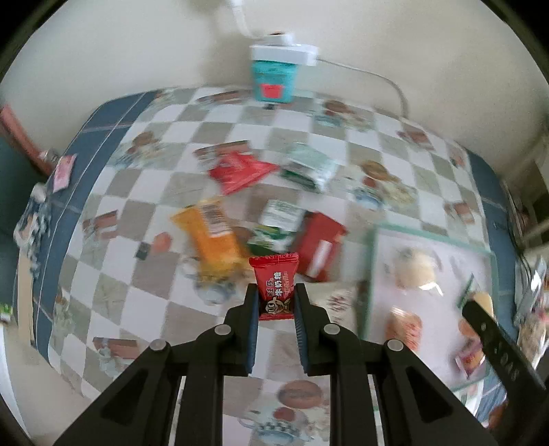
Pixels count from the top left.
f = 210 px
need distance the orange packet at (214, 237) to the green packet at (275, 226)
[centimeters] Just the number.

6.9

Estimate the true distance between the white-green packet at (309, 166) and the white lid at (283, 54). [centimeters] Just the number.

22.3

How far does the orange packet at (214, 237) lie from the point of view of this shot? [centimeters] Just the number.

21.5

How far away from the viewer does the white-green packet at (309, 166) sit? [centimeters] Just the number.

26.8

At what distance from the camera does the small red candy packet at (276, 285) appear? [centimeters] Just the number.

11.5

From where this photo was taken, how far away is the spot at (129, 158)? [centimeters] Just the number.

31.0

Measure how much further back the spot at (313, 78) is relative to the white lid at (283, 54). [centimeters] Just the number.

8.8

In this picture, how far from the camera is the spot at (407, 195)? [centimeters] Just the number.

29.1

